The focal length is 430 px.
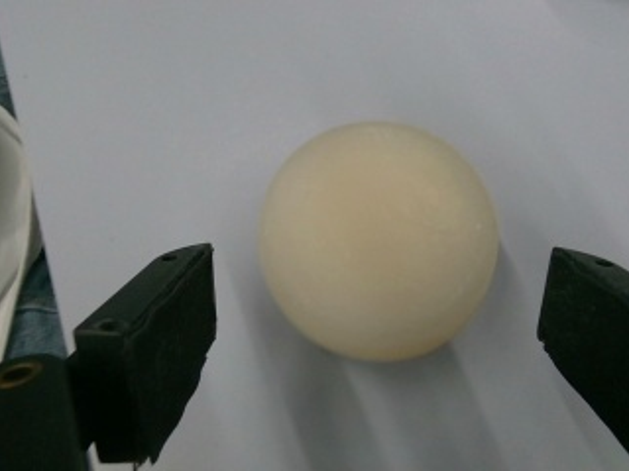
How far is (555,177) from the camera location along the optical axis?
14.9 centimetres

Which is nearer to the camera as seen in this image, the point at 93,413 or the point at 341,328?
the point at 93,413

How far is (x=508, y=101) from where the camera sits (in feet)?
0.52

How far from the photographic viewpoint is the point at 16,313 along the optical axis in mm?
240

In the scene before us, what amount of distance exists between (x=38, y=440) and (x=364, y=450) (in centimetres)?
9.8

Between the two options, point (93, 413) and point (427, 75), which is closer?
point (93, 413)

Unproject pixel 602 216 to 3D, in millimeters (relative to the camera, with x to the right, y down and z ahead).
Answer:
(100, -7, 143)

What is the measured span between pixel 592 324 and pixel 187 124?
147mm

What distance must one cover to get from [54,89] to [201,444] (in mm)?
147

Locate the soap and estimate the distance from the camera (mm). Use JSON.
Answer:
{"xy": [376, 240], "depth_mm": 110}

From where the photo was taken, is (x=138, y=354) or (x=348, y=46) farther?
(x=348, y=46)

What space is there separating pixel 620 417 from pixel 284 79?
150mm

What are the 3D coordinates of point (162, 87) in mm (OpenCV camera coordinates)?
(-60, -59, 172)

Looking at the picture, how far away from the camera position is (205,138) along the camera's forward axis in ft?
0.54

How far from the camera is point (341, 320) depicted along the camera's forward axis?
4.29 inches

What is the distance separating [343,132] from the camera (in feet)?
0.40

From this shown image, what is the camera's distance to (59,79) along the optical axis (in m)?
0.18

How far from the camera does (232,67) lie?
173mm
